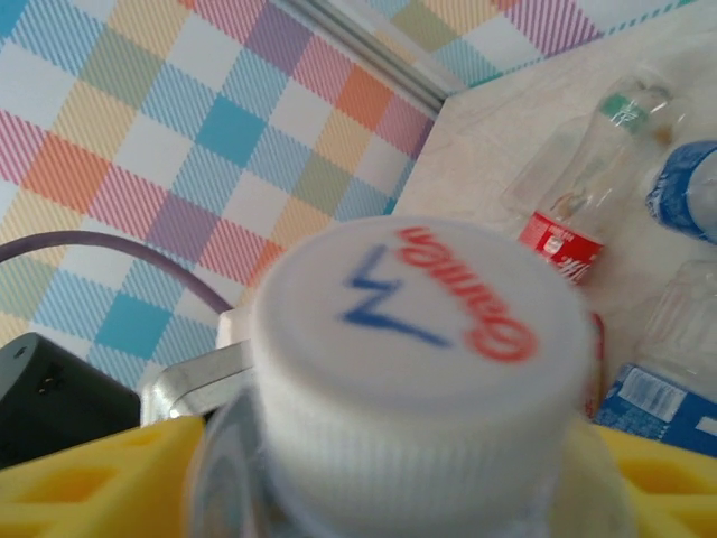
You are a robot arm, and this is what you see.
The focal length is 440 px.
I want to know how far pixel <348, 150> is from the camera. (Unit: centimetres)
About 79.0 cm from the camera.

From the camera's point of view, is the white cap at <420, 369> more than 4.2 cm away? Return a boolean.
true

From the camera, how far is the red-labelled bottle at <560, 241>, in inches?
I'd estimate 13.7 in.

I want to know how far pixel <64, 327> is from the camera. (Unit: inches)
Estimated at 25.4 in.

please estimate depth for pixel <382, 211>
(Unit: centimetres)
Close to 83.3 cm.

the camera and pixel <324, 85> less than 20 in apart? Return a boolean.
false

